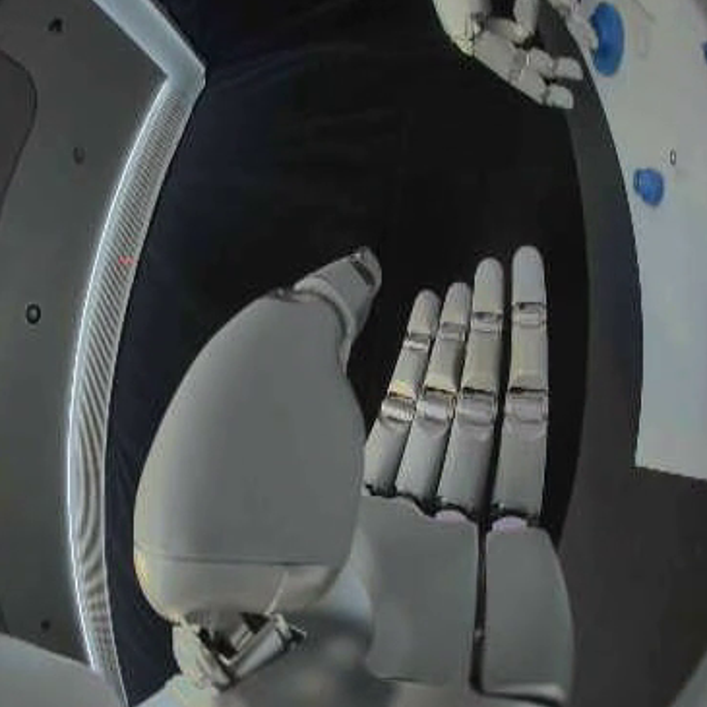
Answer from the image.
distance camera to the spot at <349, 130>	25 in
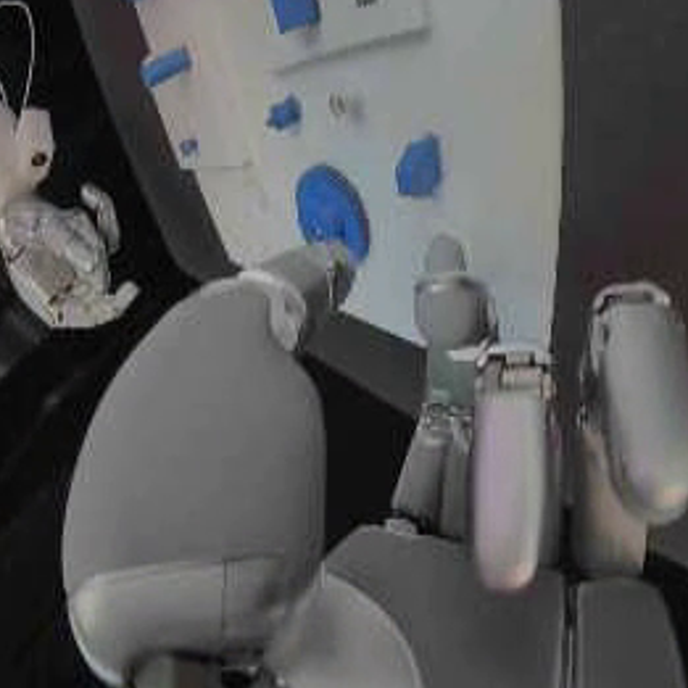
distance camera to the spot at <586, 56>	3 in
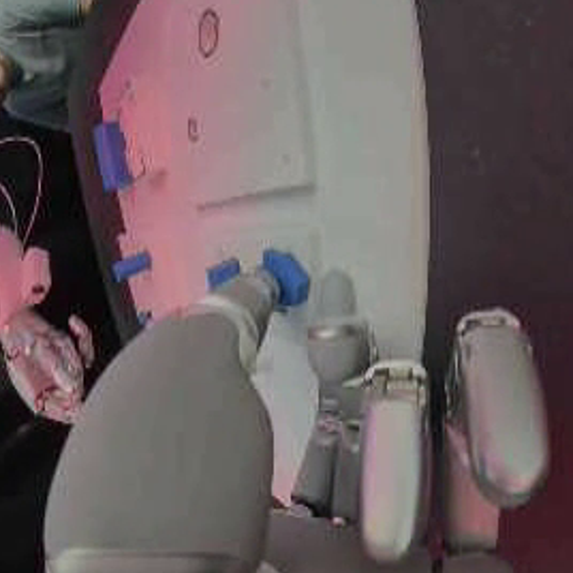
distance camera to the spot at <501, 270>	4 in
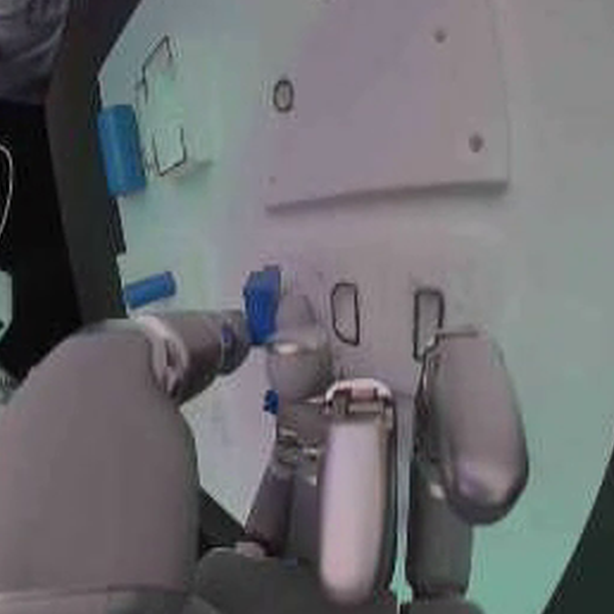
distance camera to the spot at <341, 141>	5 in
